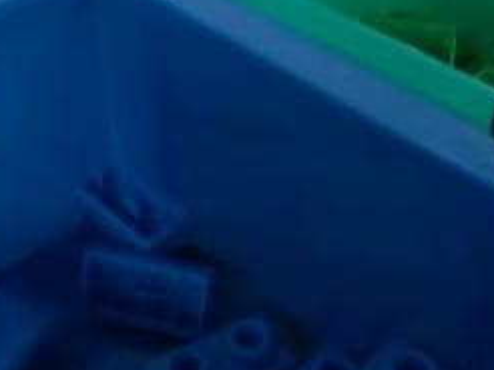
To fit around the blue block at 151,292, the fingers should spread 18 mm.
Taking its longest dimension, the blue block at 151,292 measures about 32 mm.
